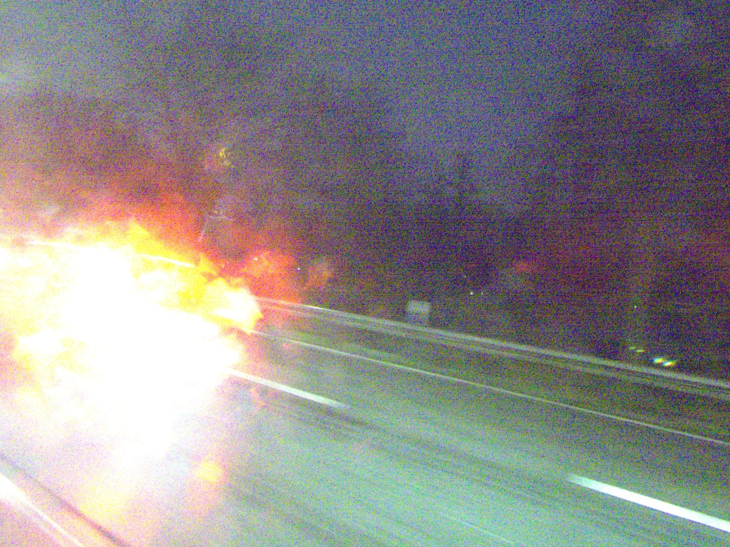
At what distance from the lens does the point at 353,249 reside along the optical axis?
1728 cm

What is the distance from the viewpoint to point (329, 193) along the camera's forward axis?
16.7 m

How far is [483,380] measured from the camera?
8.55 meters

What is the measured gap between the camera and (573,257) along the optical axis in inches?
1429

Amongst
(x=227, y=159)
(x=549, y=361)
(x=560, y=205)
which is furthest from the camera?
(x=227, y=159)

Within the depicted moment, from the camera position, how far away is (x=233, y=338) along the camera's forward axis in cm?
505

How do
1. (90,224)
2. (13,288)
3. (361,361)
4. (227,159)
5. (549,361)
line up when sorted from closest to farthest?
(13,288), (549,361), (361,361), (227,159), (90,224)

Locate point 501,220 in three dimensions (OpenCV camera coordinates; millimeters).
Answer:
(8263, -3073, 26916)

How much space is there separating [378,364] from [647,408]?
5089 mm

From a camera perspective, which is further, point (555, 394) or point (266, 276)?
point (266, 276)

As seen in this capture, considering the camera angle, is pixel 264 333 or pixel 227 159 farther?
pixel 227 159

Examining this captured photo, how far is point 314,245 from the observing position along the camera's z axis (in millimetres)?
17243

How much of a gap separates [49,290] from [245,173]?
19.3 meters

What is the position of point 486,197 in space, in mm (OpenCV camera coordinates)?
(3386, -2039, 12431)

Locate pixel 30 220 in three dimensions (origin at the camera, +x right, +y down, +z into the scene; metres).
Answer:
(-21.01, -3.20, 29.72)

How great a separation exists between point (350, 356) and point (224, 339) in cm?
489

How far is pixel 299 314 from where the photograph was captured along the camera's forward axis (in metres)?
11.2

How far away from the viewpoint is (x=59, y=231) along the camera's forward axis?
1050 inches

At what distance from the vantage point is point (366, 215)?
16.6m

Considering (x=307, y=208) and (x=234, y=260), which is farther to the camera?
(x=234, y=260)

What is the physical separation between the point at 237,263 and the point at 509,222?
51.4ft

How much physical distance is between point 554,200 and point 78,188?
3026 cm

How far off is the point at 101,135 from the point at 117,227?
6.27 metres
